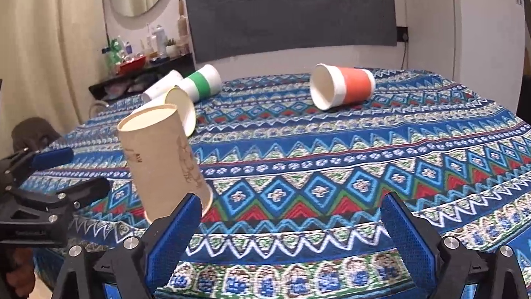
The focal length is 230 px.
Question: Suppose the tan cup at (162, 163) stays put and the orange cup at (333, 86) gets nudged away from it. Seen from the camera, does the orange cup at (333, 86) slide right or left?
Answer: right

Question: If the photo is rotated 180 degrees, on which side of the tan cup at (162, 163) does the orange cup at (333, 86) appear, left or right?
Answer: left

Question: Trimming the image upward from its lower edge, which of the tan cup at (162, 163) or the orange cup at (333, 86) is the last to be trimmed off?
Answer: the orange cup

Question: In a Cartesian frame with y pointing up over the image, would subtracting the y of the orange cup at (333, 86) from the y of the tan cup at (162, 163) give a positive or negative number?
Answer: negative

Question: If the orange cup at (333, 86) were perfectly sharp in this shot, would any blur on the tan cup at (162, 163) come from it being behind the focus or in front of the focus?
Answer: in front of the focus

